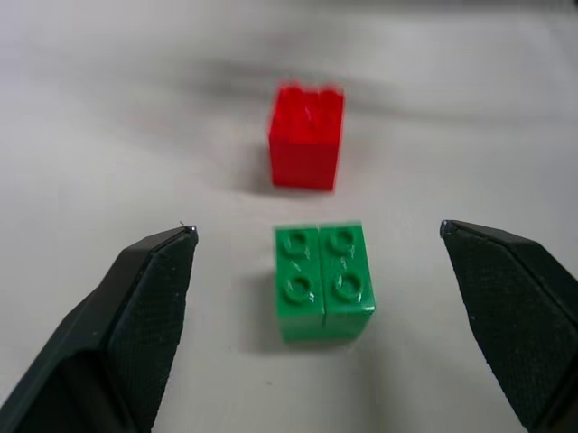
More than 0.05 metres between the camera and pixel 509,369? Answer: Yes
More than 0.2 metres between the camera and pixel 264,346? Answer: No
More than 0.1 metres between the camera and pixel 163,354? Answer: No
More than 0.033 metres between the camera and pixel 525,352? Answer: Yes
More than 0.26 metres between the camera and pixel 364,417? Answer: No
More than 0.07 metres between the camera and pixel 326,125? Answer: Yes
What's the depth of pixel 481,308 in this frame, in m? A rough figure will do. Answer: Roughly 0.08 metres
